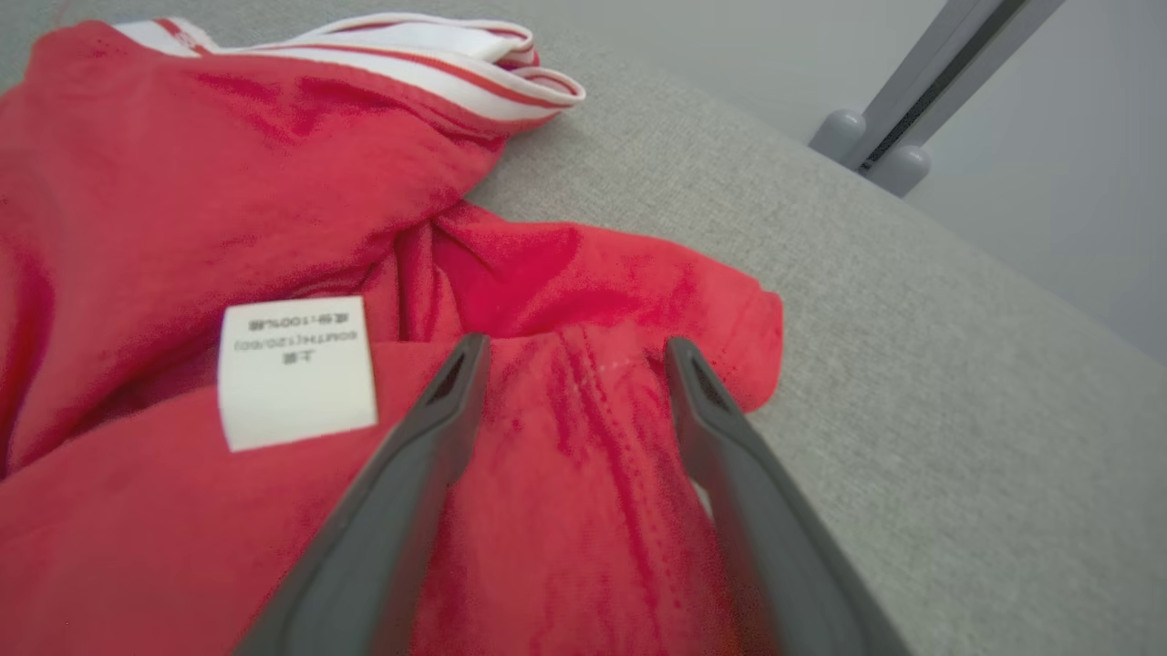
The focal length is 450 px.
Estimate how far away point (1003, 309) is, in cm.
18.9
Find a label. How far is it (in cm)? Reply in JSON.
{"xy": [297, 370], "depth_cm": 8.5}
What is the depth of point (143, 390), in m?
0.087
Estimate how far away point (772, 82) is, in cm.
45.6
